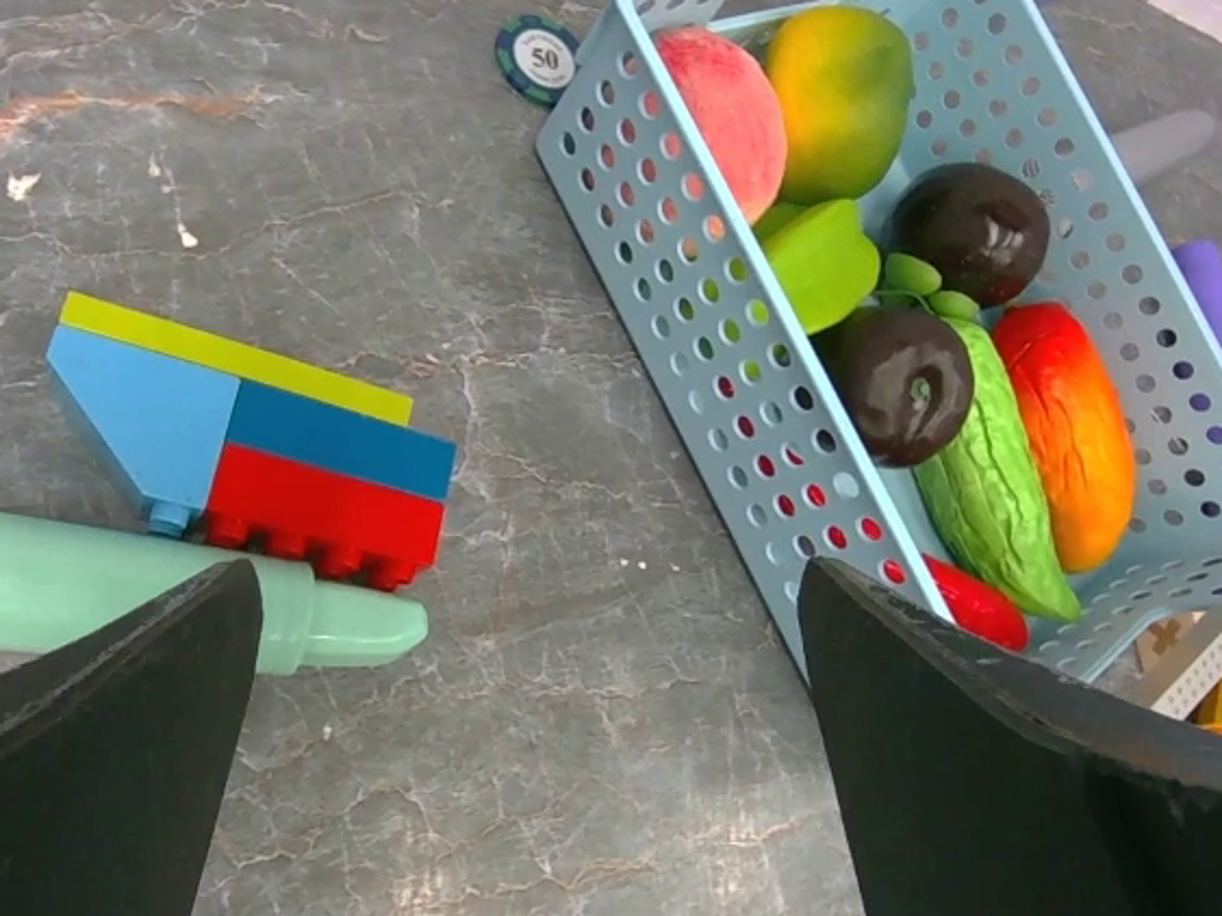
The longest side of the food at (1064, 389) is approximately 0.108 metres.
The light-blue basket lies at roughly 0.388 metres from the camera.
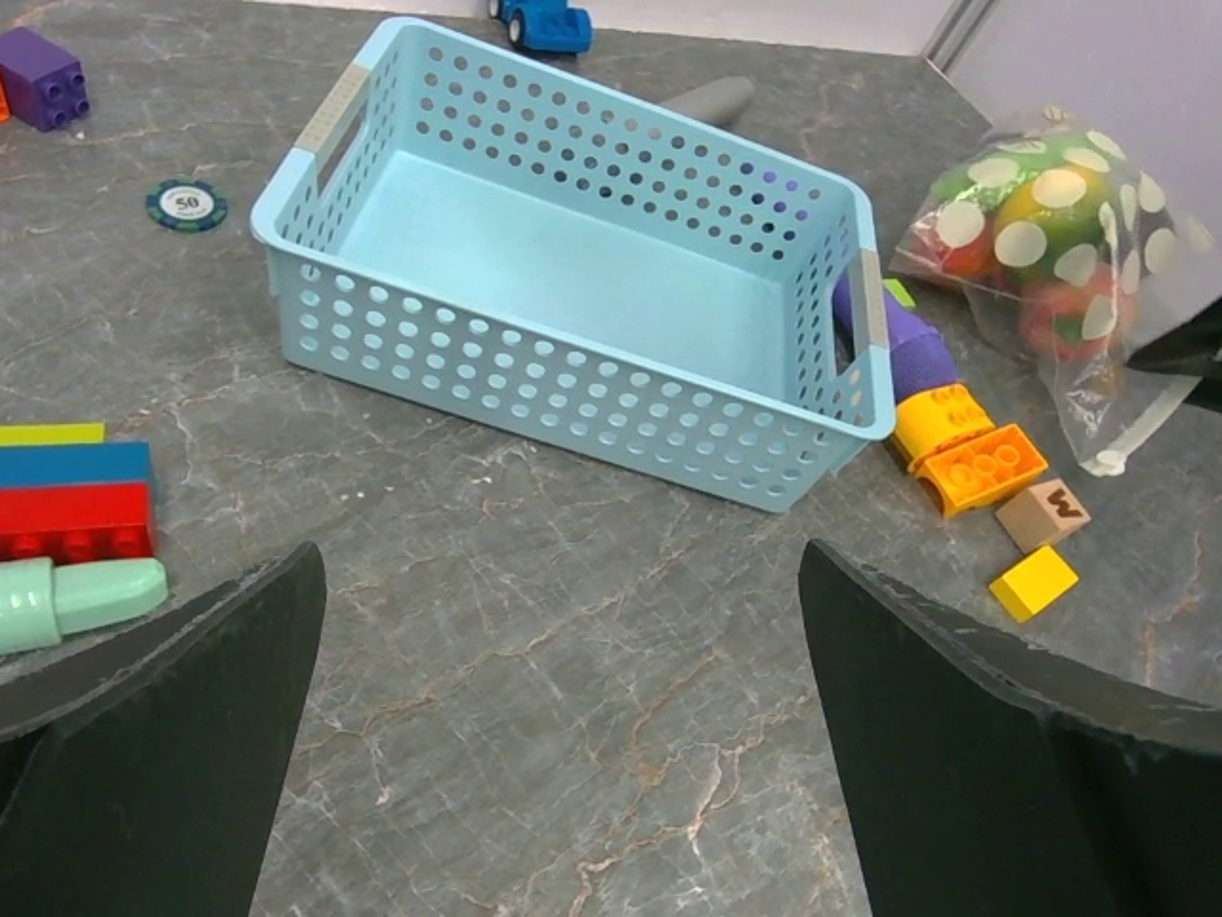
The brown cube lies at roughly 0.460 metres from the camera.
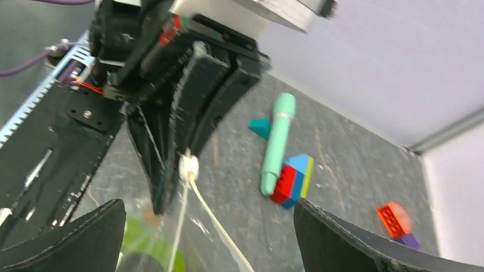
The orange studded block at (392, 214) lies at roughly 0.603 metres from the camera.
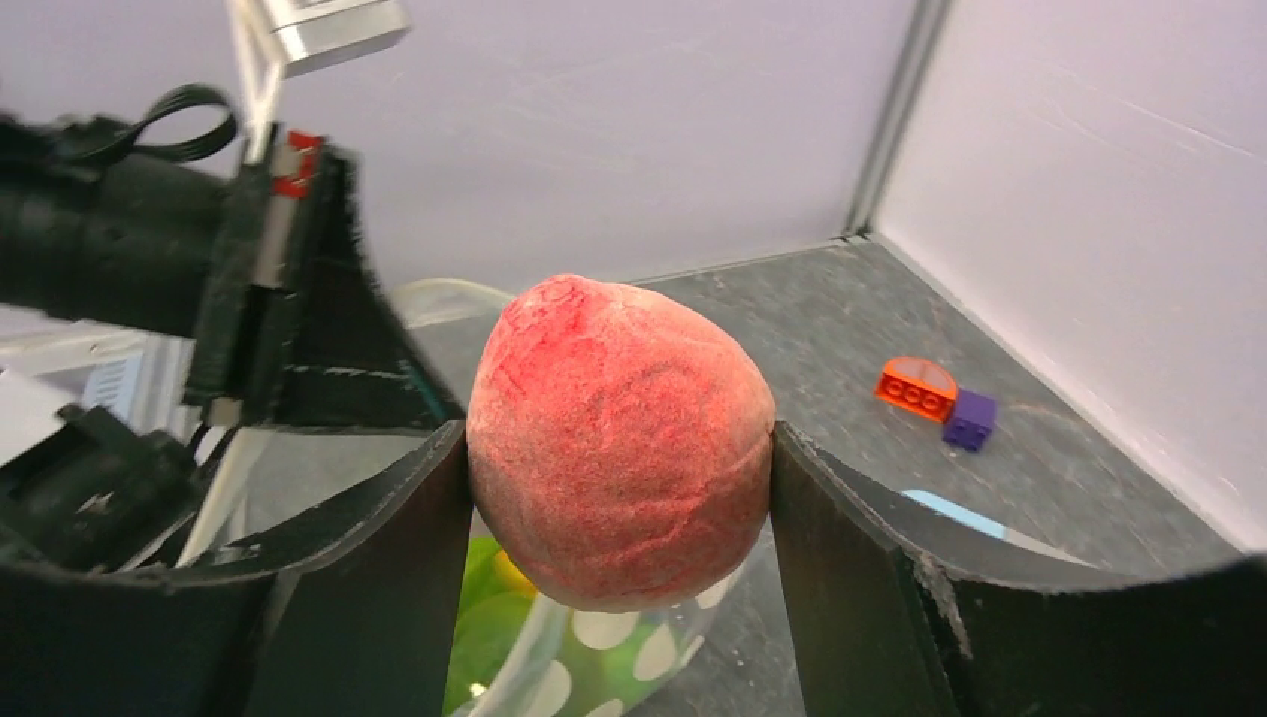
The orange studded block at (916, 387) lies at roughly 0.569 metres from the camera.
